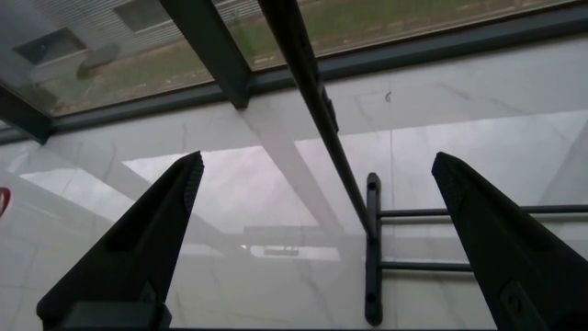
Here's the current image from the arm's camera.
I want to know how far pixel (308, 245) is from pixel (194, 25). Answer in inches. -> 30.0in
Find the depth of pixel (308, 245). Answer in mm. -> 826mm
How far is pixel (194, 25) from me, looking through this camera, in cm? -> 94.6cm
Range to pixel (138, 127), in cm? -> 140.5cm
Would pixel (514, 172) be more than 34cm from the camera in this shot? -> yep
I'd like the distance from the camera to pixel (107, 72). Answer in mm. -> 1320mm
